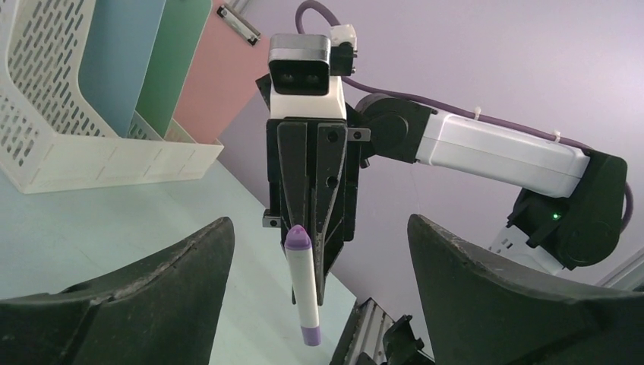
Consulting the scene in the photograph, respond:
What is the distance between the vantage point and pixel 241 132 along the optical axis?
83.9cm

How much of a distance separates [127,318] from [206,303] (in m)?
0.046

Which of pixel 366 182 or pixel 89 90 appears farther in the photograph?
pixel 366 182

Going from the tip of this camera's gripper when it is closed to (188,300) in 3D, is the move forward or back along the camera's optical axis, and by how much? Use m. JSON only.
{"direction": "back", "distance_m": 0.052}

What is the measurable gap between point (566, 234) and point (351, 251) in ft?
1.648

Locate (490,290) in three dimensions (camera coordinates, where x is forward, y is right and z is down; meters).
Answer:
(0.075, 0.039, 0.025)

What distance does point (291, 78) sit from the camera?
0.228m

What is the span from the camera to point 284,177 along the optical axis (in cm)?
23.0

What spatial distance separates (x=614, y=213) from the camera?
1.101 ft

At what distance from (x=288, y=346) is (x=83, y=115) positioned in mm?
439

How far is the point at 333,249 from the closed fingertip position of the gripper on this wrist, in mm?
111

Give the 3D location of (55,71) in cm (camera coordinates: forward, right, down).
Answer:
(45.5, -37.7, -15.9)

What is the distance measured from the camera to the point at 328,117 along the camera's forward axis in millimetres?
248

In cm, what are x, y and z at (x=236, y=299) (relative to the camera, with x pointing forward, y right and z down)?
(48.3, -12.9, 17.1)

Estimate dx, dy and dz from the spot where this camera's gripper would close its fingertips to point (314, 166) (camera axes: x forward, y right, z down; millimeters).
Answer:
(85, -5, -30)

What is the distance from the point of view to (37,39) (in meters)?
0.453

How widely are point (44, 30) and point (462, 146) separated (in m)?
0.568

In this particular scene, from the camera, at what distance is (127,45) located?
0.426 m

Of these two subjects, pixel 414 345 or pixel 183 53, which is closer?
pixel 414 345

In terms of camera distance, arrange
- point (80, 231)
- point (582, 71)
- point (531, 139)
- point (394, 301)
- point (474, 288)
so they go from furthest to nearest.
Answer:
point (394, 301) > point (582, 71) > point (80, 231) > point (531, 139) > point (474, 288)

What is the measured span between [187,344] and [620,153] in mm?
828

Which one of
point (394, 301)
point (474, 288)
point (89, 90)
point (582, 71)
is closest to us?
point (474, 288)

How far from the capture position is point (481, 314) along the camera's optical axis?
79 mm

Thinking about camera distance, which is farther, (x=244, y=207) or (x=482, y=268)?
(x=244, y=207)

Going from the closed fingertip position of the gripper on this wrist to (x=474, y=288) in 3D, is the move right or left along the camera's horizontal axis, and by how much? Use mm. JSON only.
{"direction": "right", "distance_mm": 40}

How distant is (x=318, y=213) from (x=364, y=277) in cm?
61.8

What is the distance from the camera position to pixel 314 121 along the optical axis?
0.783ft
